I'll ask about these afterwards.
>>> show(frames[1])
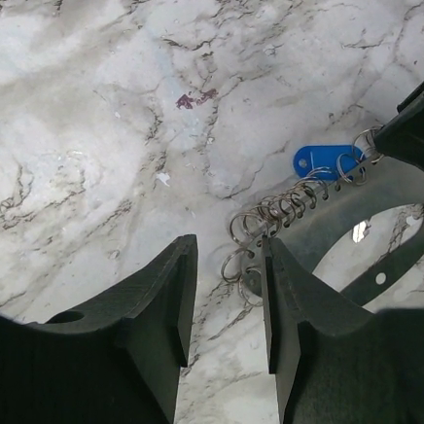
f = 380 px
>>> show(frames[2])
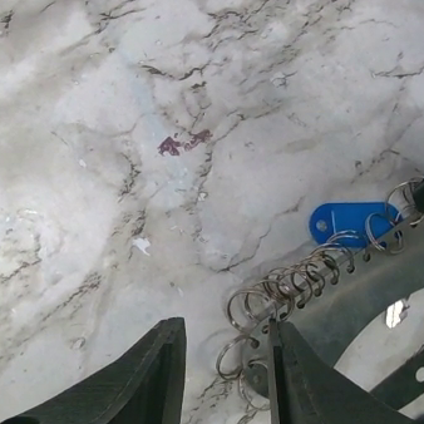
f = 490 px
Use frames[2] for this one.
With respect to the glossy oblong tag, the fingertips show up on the left side of the frame.
